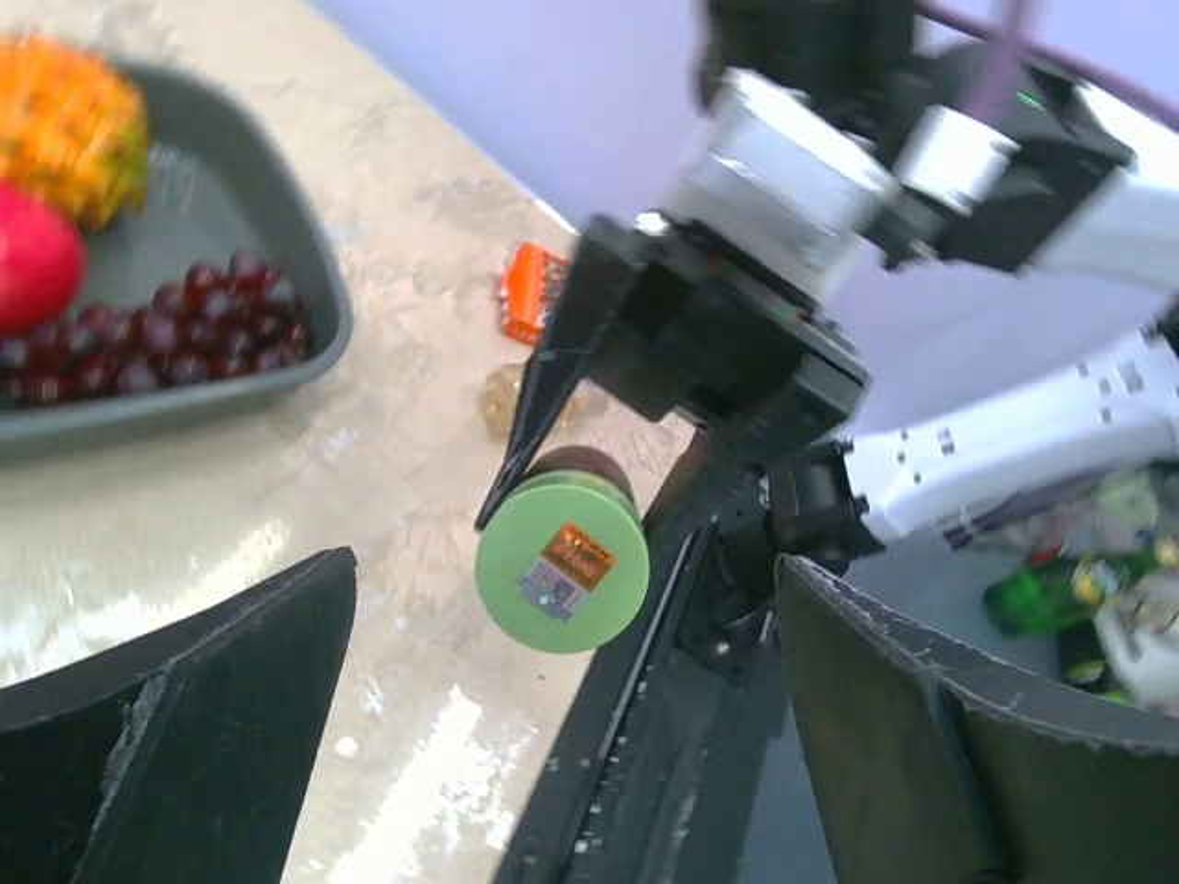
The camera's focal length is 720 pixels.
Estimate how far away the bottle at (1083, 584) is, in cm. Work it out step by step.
True span ≈ 6.0 cm
Edges: (1078, 558), (1090, 615)
Span in the image = √((1090 - 1078)² + (615 - 558)²) = 58 px
Distance from the camera = focal length · true span / span in the image = 720 · 6.0 / 58 = 74.5 cm
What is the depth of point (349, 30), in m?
0.743
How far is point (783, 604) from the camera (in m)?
0.138
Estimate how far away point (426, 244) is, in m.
0.613
